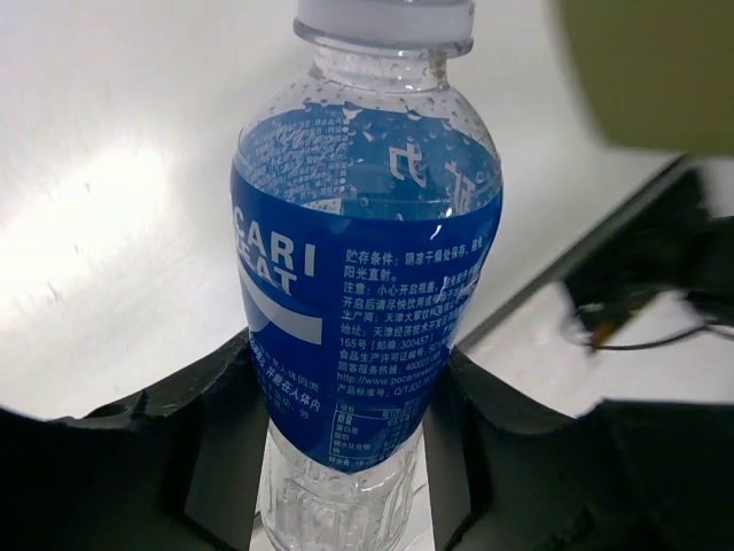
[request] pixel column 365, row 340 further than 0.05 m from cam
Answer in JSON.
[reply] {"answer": true}
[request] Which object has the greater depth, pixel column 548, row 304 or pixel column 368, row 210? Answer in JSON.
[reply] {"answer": "pixel column 548, row 304"}
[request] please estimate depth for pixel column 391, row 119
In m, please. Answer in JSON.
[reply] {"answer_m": 0.076}
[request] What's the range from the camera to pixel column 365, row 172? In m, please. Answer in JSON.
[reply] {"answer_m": 0.072}
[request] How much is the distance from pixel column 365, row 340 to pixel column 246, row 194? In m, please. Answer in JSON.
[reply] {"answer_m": 0.032}
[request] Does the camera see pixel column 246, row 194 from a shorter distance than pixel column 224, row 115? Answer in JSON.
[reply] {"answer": true}
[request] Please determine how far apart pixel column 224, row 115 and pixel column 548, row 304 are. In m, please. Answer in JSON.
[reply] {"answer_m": 0.335}
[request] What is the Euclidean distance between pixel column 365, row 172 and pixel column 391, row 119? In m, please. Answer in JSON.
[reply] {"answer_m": 0.012}
